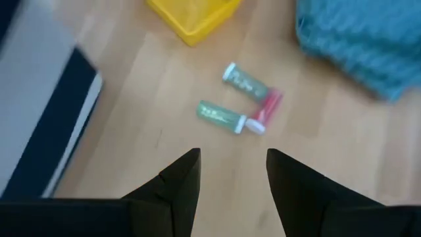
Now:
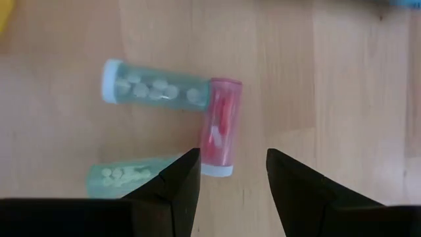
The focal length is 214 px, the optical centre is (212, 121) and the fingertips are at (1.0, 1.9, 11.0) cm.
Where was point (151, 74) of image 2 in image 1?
[245, 75]
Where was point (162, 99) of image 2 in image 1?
[244, 88]
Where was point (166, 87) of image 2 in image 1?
[247, 84]
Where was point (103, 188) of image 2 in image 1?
[200, 114]
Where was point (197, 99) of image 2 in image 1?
[259, 94]
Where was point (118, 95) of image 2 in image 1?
[226, 78]
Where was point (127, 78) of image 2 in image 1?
[234, 72]
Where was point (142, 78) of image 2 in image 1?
[240, 75]
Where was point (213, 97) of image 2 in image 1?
[267, 96]
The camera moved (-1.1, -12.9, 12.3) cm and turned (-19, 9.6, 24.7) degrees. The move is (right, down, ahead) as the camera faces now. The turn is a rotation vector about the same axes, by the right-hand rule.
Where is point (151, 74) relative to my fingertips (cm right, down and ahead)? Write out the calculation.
Same point in image 1: (245, 75)
Lens distortion: small
Without the rotation = (245, 75) rotated by (19, -9.6, -24.7) degrees = (170, -9)
Parallax in y = -9 - 74 = -83 px
Pixels from centre = -9 - 121 = -130 px
Depth = (focal length * move down - pixels from centre * move ahead) / parallax = (214 * (-12.9) - (-130) * 12.3) / (-83) = (-2760.6 - (-1599)) / (-83) = -1161.6 / (-83) = 14.0 cm
Right of the camera = (x - centre x) * depth / focal length = (151 - 212) * 14.0 / 214 = -4.0 cm
Down from the camera = (y - centre y) * depth / focal length = (74 - 121) * 14.0 / 214 = -3.1 cm
From the fingertips = (right, down, depth) - fingertips = (-4.0, -3.1, 14.0) - (1.0, 1.9, 11.0) = (-5.0, -5.0, 3.0) cm
Between the fingers? no
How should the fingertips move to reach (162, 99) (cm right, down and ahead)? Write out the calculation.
Same point in image 1: (244, 88)
Lens distortion: small
Without the rotation = (244, 88) rotated by (19, -9.6, -24.7) degrees = (175, 7)
Parallax in y = 7 - 99 = -92 px
Pixels from centre = 7 - 121 = -114 px
Depth = (focal length * move down - pixels from centre * move ahead) / parallax = (214 * (-12.9) - (-114) * 12.3) / (-92) = (-2760.6 - (-1402.2)) / (-92) = -1358.4 / (-92) = 14.8 cm
Right of the camera = (x - centre x) * depth / focal length = (162 - 212) * 14.8 / 214 = -3.5 cm
Down from the camera = (y - centre y) * depth / focal length = (99 - 121) * 14.8 / 214 = -1.5 cm
From the fingertips = (right, down, depth) - fingertips = (-3.5, -1.5, 14.8) - (1.0, 1.9, 11.0) = (-4.5, -3.4, 3.8) cm
Between the fingers? no
